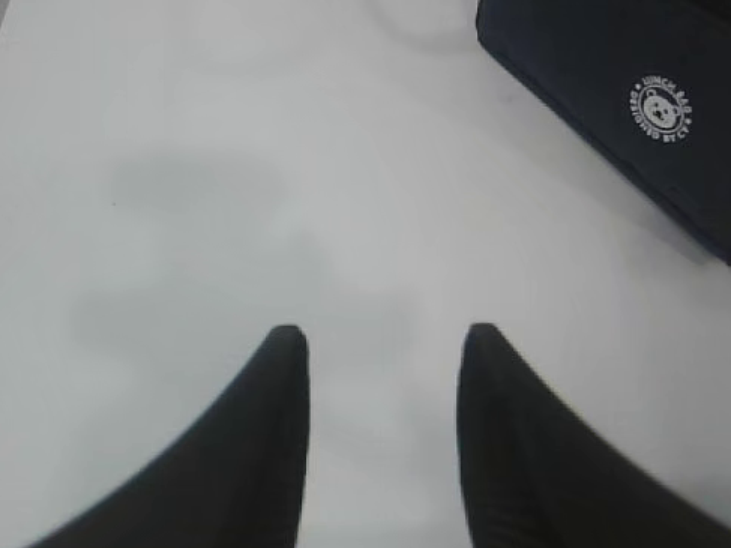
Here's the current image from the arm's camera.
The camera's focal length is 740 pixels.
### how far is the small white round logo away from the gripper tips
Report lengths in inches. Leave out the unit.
11.0

